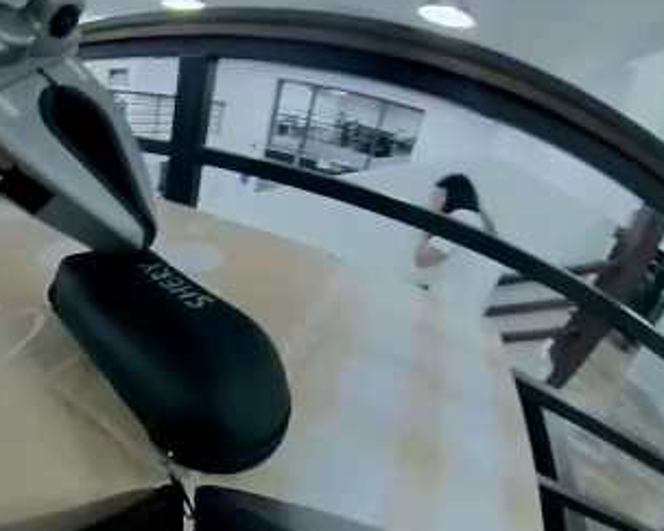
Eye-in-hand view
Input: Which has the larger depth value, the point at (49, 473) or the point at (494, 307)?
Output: The point at (494, 307)
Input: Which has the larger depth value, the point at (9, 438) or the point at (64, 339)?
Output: The point at (64, 339)
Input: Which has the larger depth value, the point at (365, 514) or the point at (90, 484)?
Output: The point at (365, 514)
